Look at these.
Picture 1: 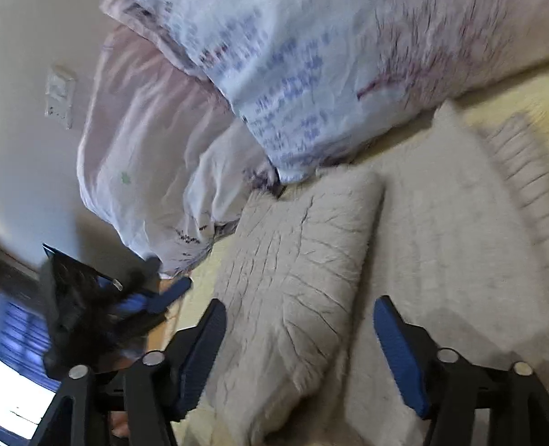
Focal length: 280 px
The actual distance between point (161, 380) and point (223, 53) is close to 10.5 inches.
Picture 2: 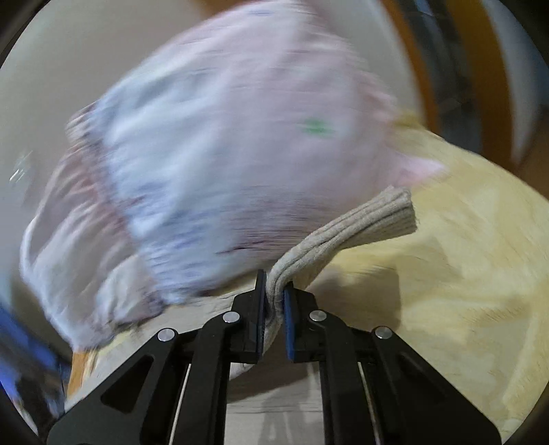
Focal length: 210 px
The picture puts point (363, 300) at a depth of 6.6 inches.
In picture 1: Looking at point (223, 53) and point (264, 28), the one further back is point (223, 53).
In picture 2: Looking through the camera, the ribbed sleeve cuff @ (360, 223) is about 4.0 inches away.
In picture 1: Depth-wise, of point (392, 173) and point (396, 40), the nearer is point (396, 40).
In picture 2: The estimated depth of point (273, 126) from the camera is 8.2 inches.
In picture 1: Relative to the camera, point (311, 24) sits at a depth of 6.4 inches.
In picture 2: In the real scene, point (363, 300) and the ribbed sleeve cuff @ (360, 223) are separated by 4.1 inches, point to point.
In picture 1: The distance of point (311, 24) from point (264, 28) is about 1.6 inches.
